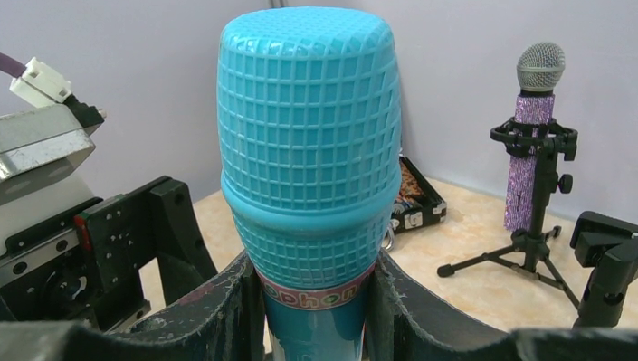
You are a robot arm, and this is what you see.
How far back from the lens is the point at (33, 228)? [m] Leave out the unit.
0.188
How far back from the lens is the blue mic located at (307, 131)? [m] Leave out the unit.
0.071
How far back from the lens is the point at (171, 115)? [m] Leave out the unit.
0.807
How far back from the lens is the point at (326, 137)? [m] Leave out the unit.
0.072
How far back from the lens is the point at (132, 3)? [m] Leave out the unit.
0.709
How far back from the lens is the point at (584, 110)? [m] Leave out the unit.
0.540
